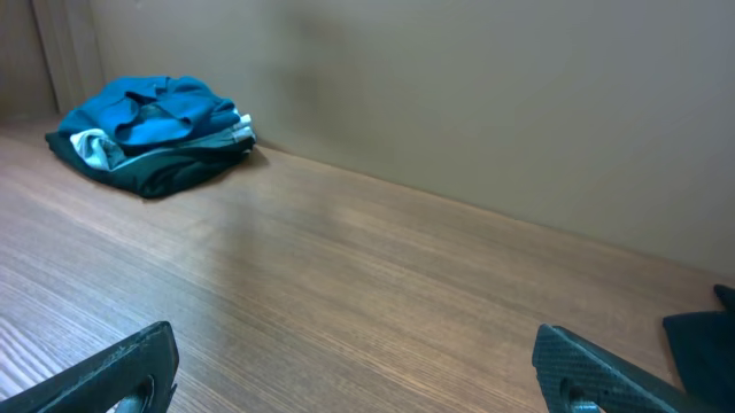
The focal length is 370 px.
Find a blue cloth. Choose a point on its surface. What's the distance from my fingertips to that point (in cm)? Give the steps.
Where the fingertips would meet: pixel (363, 342), depth ≈ 9.5 cm
Blue cloth: pixel (156, 110), depth ≈ 59.7 cm
Ahead = object depth - fingertip depth = 59.7 - 9.5 = 50.2 cm
Right of the fingertips ≈ -33.4 cm
Down from the fingertips ≈ -18.8 cm
Total distance = √(ahead² + right² + down²) = √(50.2² + (-33.4)² + (-18.8)²) = 63.2 cm
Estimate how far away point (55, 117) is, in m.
0.794
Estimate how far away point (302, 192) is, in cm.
60.0
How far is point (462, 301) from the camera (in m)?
0.401
